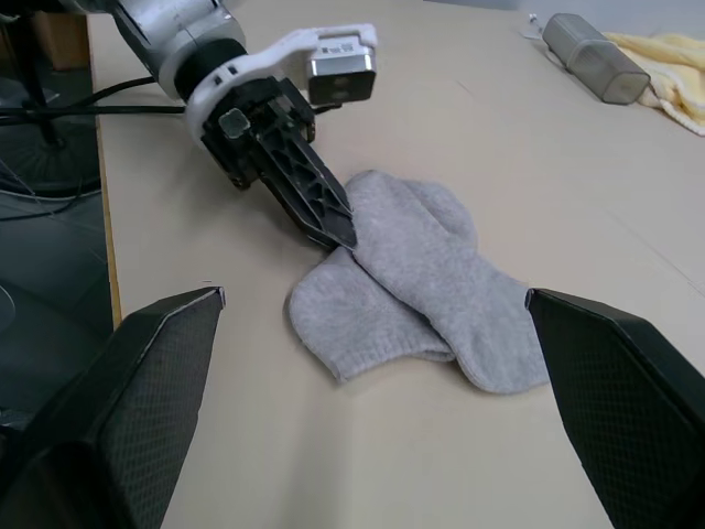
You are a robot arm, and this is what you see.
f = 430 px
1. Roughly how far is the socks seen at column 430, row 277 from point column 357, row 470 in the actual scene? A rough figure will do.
117 millimeters
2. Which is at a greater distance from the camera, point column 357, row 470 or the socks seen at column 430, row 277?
The socks seen at column 430, row 277
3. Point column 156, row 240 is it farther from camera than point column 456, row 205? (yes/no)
No
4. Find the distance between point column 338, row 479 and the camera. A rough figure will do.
177 millimeters
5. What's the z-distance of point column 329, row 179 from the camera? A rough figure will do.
240 millimeters
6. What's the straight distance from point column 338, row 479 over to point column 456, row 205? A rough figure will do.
208 millimeters
